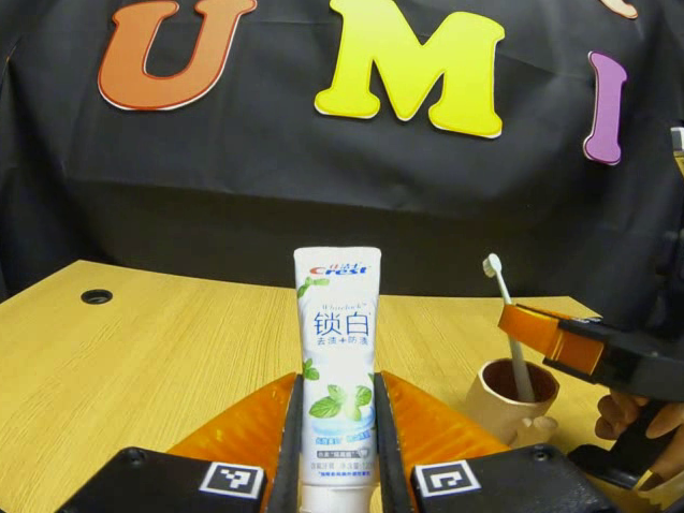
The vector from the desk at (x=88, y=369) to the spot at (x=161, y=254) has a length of 0.321 meters.
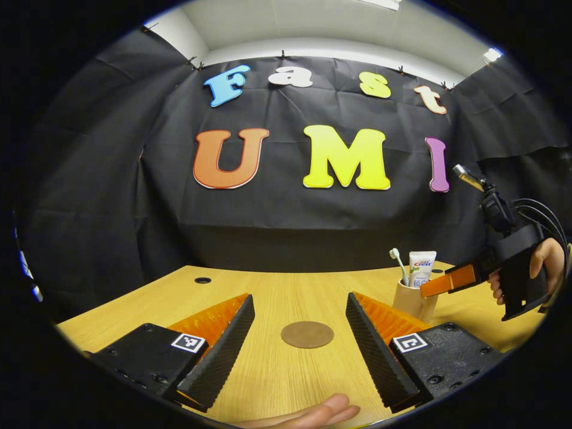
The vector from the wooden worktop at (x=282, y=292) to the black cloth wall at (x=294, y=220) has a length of 0.285 meters.
